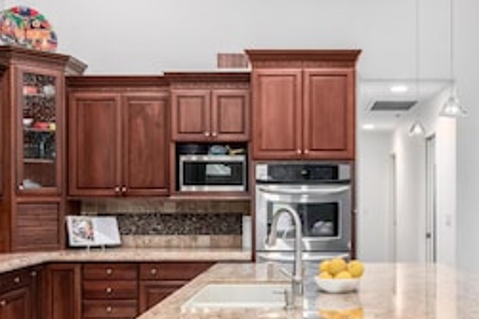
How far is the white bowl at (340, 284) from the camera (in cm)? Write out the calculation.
Edges: (315, 283), (360, 285)
True span ≈ 18.1 cm
Span in the image = √((360 − 315)² + (285 − 283)²) = 45 px
Focal length ≈ 620 px
Depth = focal length × true span / span in the image = 620 × 18.1 / 45 = 249.4 cm
